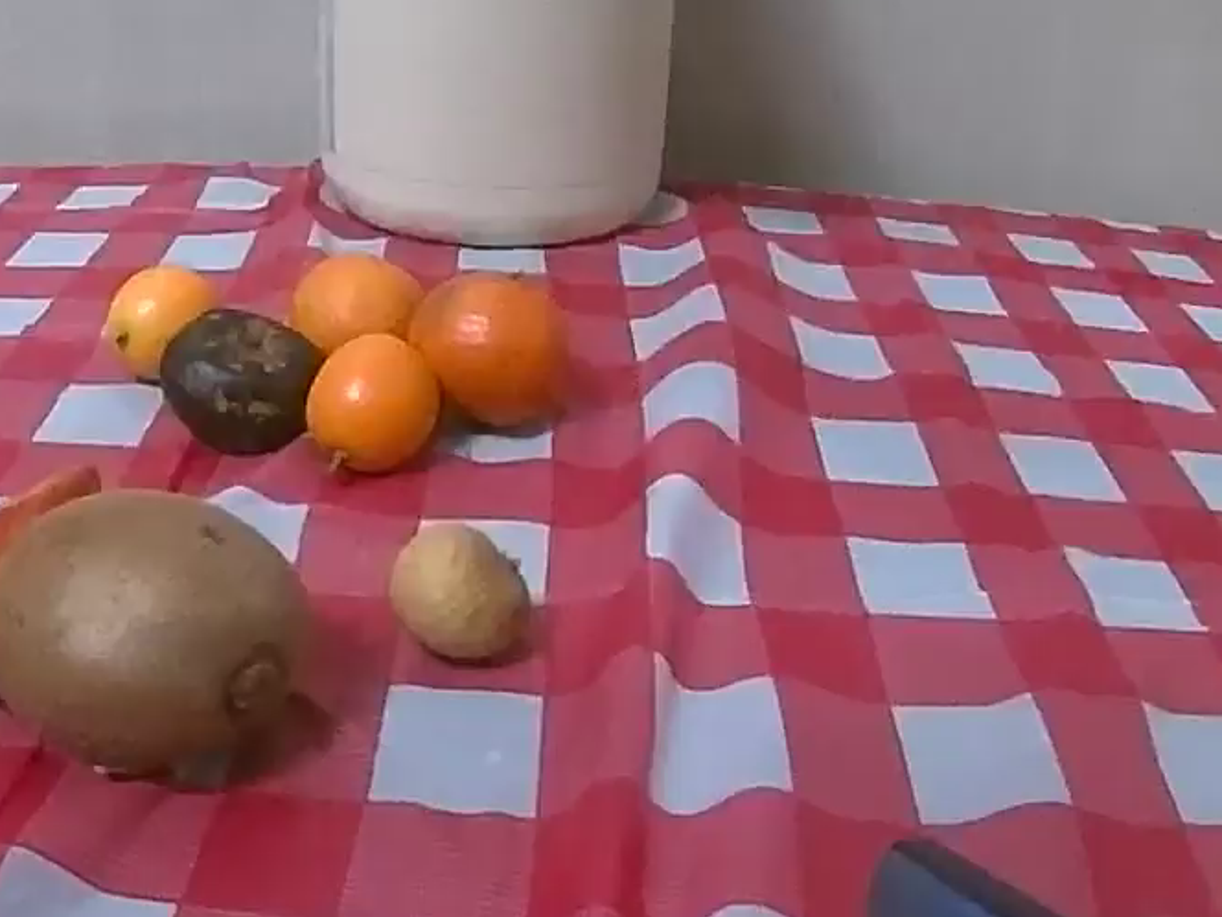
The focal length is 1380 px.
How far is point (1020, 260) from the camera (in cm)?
48.6
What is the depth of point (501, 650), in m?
0.267
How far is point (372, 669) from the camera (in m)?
0.269
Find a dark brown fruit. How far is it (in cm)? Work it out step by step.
Position in the image: (242, 371)
Endpoints: (163, 364), (306, 398)
Size in the image = sqrt((306 - 163)**2 + (398 - 364)**2) = 147 px
Real size ~ 3.8 cm
Distance = focal length * real size / size in the image = 1380 * 3.8 / 147 = 35.7 cm
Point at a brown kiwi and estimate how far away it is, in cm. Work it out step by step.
Position in the image: (140, 619)
Endpoints: (103, 769), (177, 495)
Size in the image = sqrt((177 - 103)**2 + (769 - 495)**2) = 284 px
Real size ~ 4.9 cm
Distance = focal length * real size / size in the image = 1380 * 4.9 / 284 = 23.8 cm
